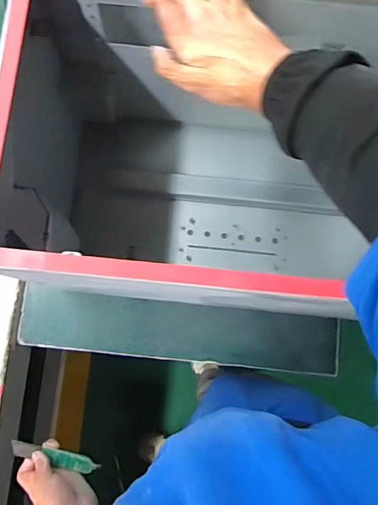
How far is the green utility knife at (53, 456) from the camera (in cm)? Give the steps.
Opposite edges: (11, 448), (99, 468)
Actual span parallel to the image plane: about 11.8 cm
Span in pixels = sqrt((99 - 11)^2 + (468 - 448)^2) = 90 px
Focal length: about 410 px
Depth = focal length * actual span / span in pixels = 410 * 11.8 / 90 = 53.8 cm
